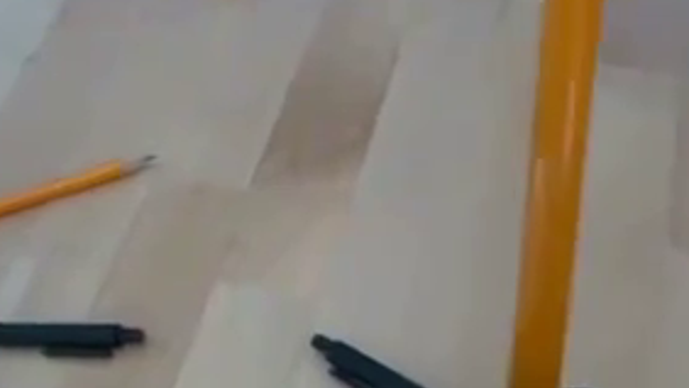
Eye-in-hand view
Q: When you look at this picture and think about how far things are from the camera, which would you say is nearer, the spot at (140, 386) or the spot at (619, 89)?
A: the spot at (140, 386)
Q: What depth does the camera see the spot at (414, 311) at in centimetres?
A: approx. 32.7 centimetres
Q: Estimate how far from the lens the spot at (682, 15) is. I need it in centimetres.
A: approx. 40.9 centimetres
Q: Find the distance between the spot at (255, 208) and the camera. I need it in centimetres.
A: approx. 36.5 centimetres
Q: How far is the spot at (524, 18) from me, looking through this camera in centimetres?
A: approx. 41.9 centimetres
